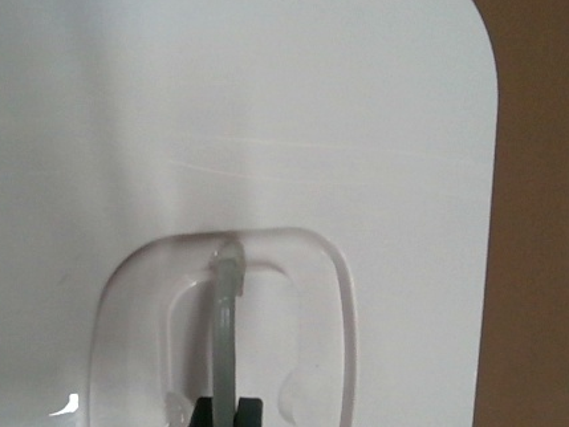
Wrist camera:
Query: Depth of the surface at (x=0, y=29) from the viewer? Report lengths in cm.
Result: 16.2 cm
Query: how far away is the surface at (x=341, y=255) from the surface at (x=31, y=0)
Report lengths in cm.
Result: 15.8 cm
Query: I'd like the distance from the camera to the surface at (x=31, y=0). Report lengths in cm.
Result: 16.4 cm
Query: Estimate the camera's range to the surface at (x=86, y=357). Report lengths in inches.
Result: 7.3 in
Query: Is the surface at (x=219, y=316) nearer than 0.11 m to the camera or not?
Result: nope
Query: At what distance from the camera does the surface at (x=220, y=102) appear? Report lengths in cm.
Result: 20.1 cm
